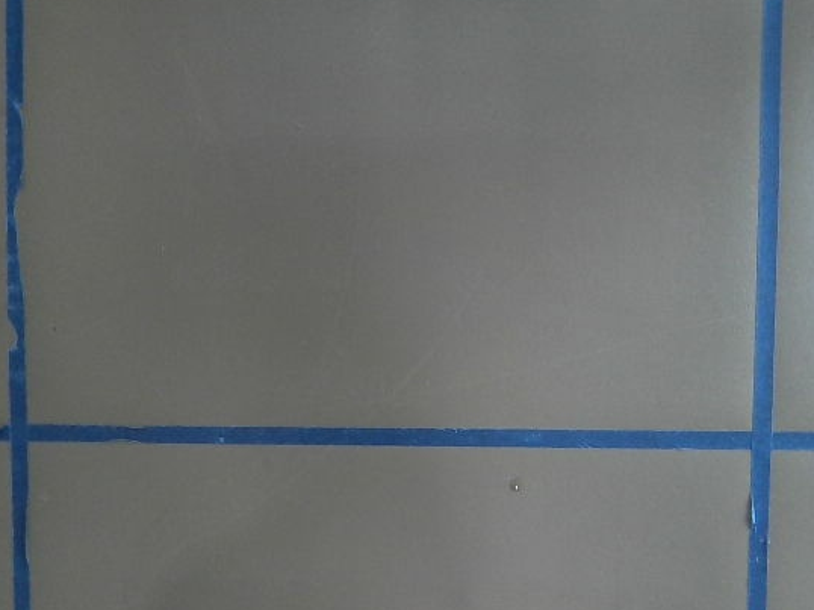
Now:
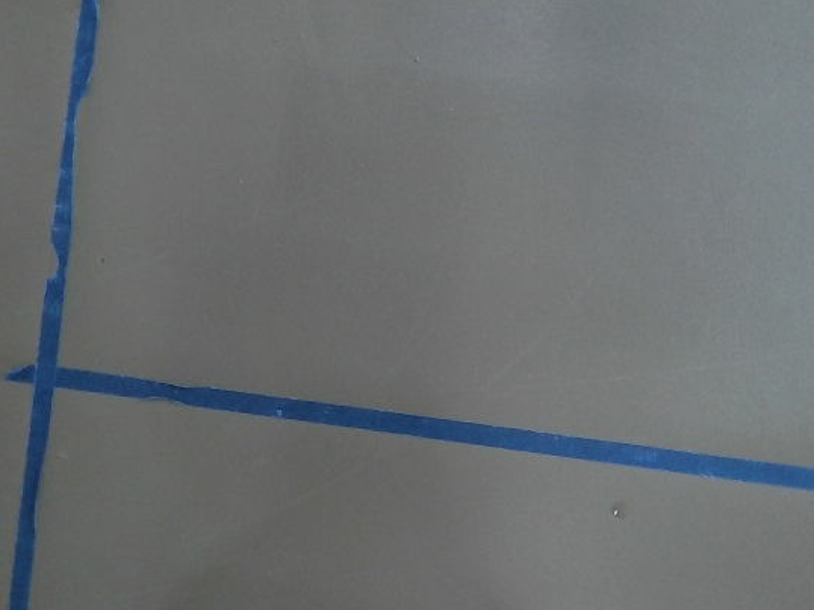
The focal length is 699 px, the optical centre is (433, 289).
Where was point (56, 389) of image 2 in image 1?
[30, 443]
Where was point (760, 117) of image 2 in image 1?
[592, 142]
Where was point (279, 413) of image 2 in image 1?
[221, 440]
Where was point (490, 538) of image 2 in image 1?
[412, 522]
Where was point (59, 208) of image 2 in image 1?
[11, 289]
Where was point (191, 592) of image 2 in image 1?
[167, 599]
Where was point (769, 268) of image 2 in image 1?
[615, 269]
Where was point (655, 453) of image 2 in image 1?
[540, 434]
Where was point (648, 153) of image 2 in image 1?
[503, 184]
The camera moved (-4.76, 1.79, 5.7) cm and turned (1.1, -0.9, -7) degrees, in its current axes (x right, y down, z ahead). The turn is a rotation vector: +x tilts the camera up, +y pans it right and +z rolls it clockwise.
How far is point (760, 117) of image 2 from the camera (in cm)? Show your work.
Match in image 1: (592, 142)
Lens distortion: small
Corrected for the turn = (592, 142) rotated by (-1.1, 0.9, 7) degrees = (619, 176)
Parallax in x = 619 − 760 = -141 px
Pixels from centre = 619 − 433 = 186 px
Depth = (focal length × move right − pixels from centre × move ahead) ÷ parallax = (699 × (-4.76) − 186 × 5.7) ÷ (-141) = (-3327.24 − 1060.2) ÷ (-141) = -4387.44 ÷ (-141) = 31.1 cm
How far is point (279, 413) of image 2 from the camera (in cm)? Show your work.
Match in image 1: (221, 440)
Lens distortion: small
Corrected for the turn = (221, 440) rotated by (-1.1, 0.9, 7) degrees = (215, 427)
Parallax in x = 215 − 279 = -64 px
Pixels from centre = 215 − 433 = -218 px
Depth = (focal length × move right − pixels from centre × move ahead) ÷ parallax = (699 × (-4.76) − (-218) × 5.7) ÷ (-64) = (-3327.24 − (-1242.6)) ÷ (-64) = -2084.64 ÷ (-64) = 32.6 cm
